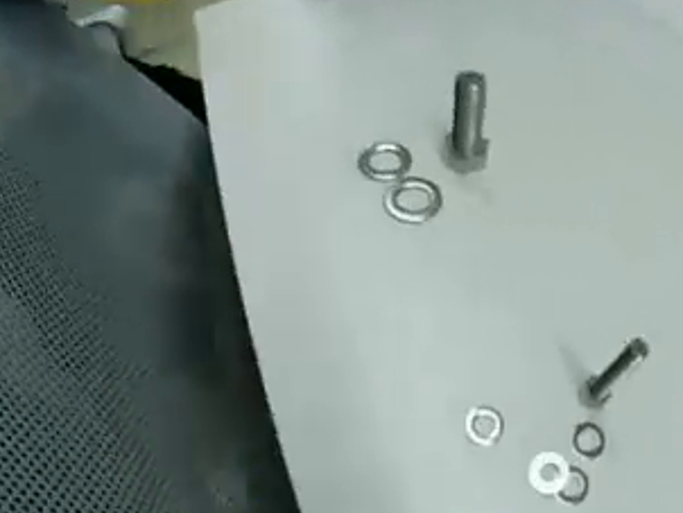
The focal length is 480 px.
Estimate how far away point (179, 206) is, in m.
0.308
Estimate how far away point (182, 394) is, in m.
0.249
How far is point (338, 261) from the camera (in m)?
0.282
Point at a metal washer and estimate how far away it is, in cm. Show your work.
Location: (410, 184)
Edge pixels: (385, 200), (442, 200)
Size in the image = 442 − 385 = 57 px
Physical size ≈ 3.6 cm
Depth = focal length × physical size / size in the image = 480 × 3.6 / 57 = 30.3 cm
